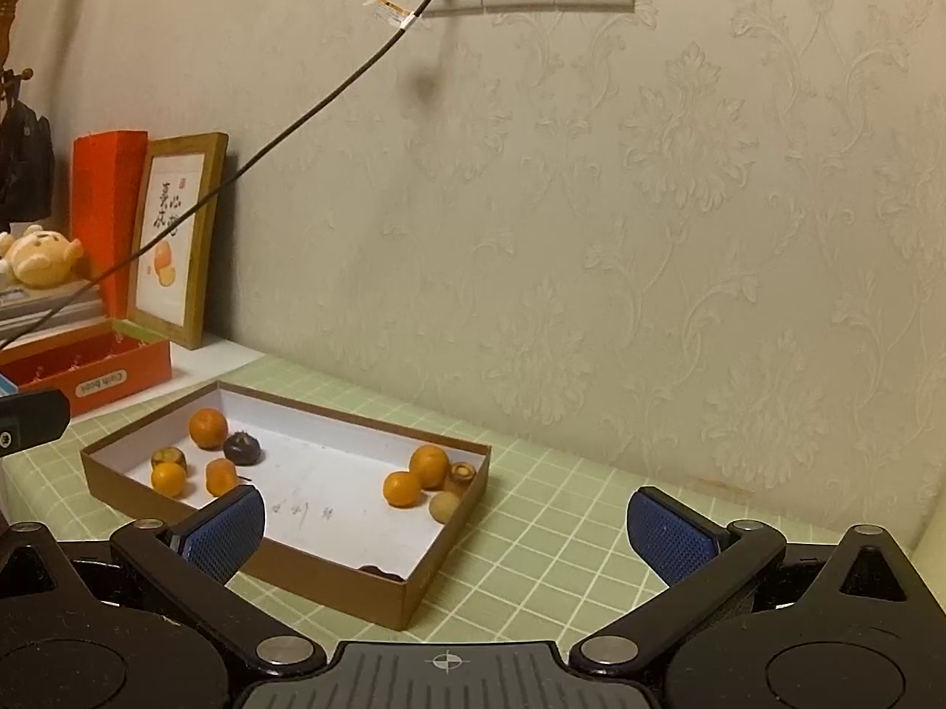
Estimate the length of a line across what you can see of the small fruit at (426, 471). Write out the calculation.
Real span ≈ 4.2 cm
Endpoints: (421, 487), (435, 445)
Span in the image = √((435 − 421)² + (487 − 445)²) = 44 px
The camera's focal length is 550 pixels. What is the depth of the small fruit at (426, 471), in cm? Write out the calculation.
Distance = focal length × real span / span in the image = 550 × 4.2 / 44 = 52.5 cm
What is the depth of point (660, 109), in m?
0.49
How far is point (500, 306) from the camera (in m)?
0.64
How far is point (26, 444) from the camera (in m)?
0.15
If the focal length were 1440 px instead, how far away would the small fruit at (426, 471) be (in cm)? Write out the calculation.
Distance = focal length × real span / span in the image = 1440 × 4.2 / 44 = 137.5 cm
